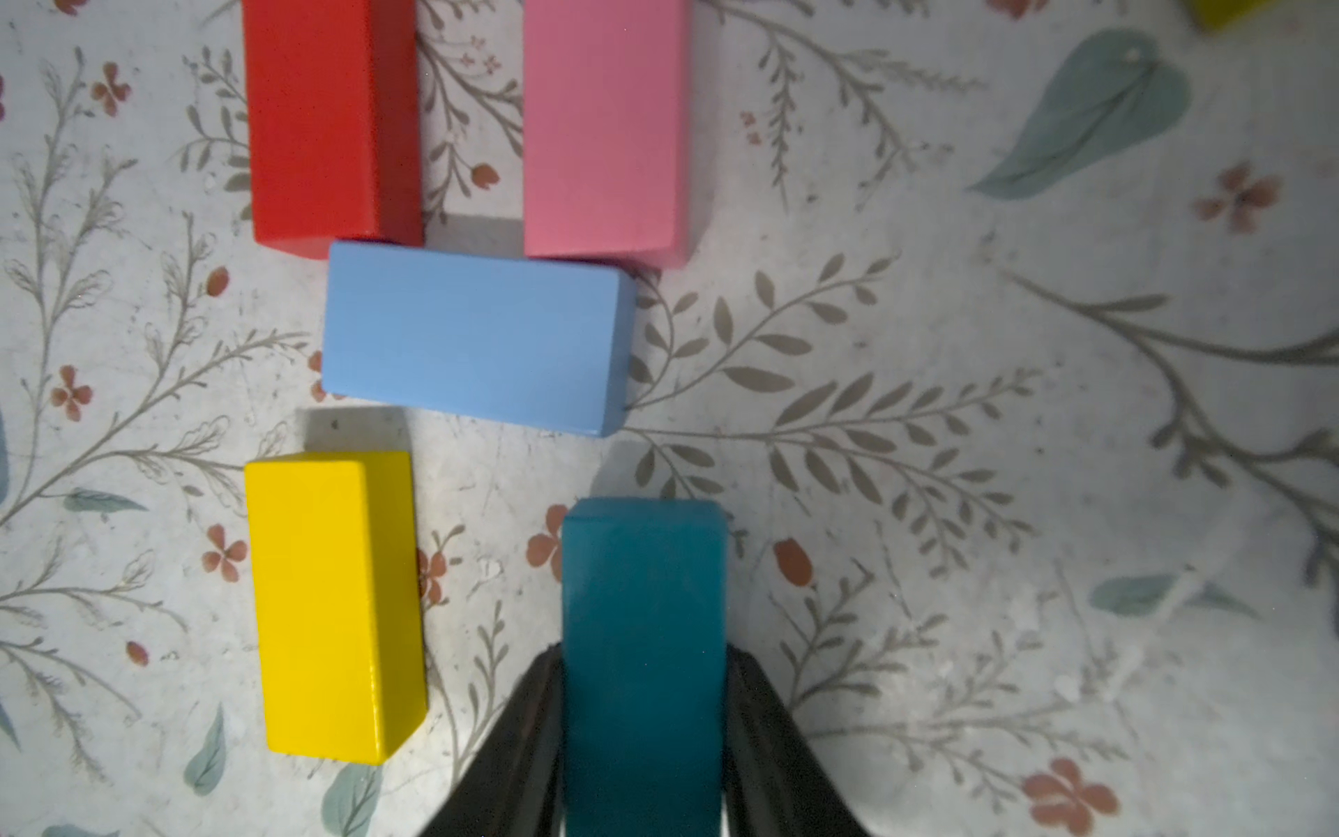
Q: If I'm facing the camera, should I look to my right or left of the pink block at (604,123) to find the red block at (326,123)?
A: Right
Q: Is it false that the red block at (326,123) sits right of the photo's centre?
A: Yes
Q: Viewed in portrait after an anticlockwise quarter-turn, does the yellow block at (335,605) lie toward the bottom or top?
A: Bottom
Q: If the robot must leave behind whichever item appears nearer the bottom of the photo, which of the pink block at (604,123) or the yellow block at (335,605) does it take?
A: The pink block
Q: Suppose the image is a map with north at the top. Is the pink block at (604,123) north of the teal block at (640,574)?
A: Yes
